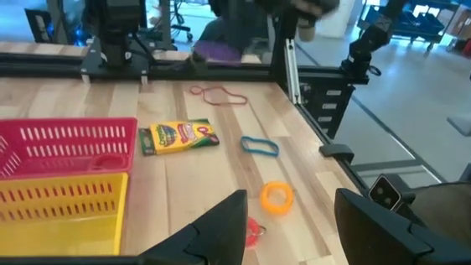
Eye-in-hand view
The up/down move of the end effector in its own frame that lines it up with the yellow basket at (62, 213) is 4 in down.
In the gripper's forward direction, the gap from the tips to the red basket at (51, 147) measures 9 in.
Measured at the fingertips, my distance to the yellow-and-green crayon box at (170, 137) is 14 in.
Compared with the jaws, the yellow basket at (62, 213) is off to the left.
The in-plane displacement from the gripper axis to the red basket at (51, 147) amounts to 12 in left and 2 in down.
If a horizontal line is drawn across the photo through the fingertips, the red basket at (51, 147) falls above it.
